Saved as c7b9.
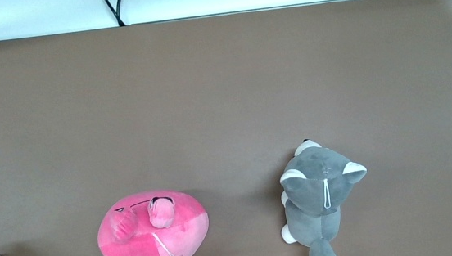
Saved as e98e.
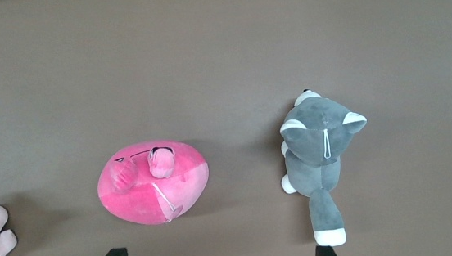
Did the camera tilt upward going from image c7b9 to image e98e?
No.
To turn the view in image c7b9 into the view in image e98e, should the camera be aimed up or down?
Down.
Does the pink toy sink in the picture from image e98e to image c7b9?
Yes.
